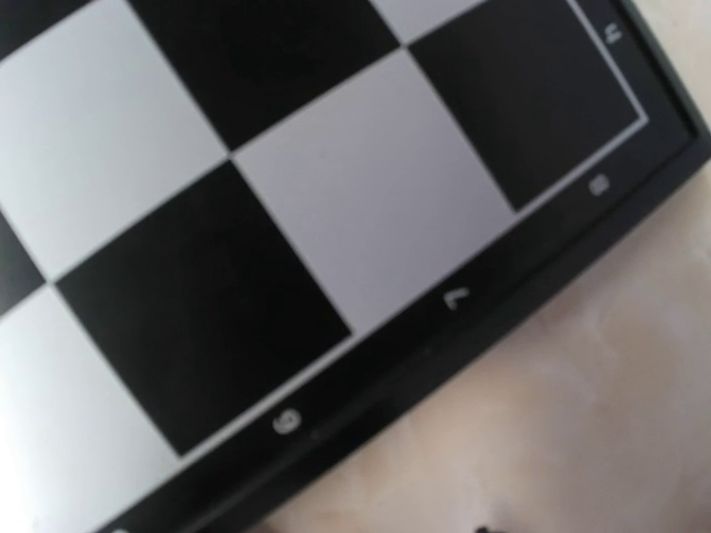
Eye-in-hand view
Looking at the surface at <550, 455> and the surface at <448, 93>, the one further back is the surface at <550, 455>.
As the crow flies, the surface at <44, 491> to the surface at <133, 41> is 7 cm.
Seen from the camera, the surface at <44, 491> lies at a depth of 7 cm.
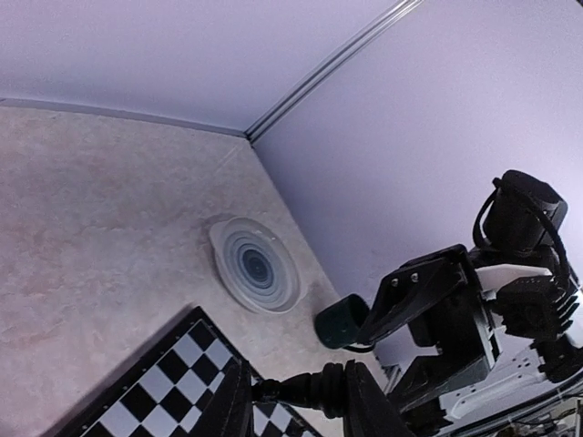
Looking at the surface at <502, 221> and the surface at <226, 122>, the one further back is the surface at <226, 122>.
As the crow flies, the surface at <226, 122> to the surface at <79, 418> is 71 cm.
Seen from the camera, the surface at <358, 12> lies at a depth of 62 cm.
